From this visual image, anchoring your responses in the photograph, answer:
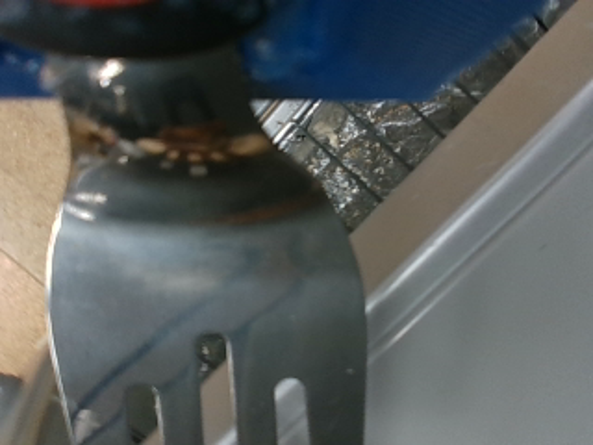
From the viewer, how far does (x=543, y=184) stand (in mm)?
120

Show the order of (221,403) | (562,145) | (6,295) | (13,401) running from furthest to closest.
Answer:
(6,295), (13,401), (221,403), (562,145)

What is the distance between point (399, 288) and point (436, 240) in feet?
0.045

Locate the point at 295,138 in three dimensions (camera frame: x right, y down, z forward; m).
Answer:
(-0.005, -0.041, 0.280)

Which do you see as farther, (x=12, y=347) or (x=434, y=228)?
(x=12, y=347)

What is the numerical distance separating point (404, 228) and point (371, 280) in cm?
1.4

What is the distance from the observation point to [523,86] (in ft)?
0.418

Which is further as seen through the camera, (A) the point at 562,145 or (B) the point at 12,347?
(B) the point at 12,347

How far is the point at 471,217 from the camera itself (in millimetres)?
123

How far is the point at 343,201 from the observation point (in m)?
0.301

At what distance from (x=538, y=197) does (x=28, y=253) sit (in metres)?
0.351

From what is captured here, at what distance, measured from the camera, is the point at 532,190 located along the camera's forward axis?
0.395 feet

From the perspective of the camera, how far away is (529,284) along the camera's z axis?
0.127m

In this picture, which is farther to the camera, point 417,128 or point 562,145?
point 417,128

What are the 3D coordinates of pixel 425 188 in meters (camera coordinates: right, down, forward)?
(0.027, -0.007, 0.129)

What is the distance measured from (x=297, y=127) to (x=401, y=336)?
0.539 ft

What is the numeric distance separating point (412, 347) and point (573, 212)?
0.046 meters

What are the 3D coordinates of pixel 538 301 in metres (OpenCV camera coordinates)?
(0.053, 0.018, 0.129)

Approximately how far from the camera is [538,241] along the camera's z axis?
12.4cm

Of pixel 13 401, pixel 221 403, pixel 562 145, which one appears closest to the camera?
pixel 562 145

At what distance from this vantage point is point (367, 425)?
138 millimetres

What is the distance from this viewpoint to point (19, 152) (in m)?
0.359
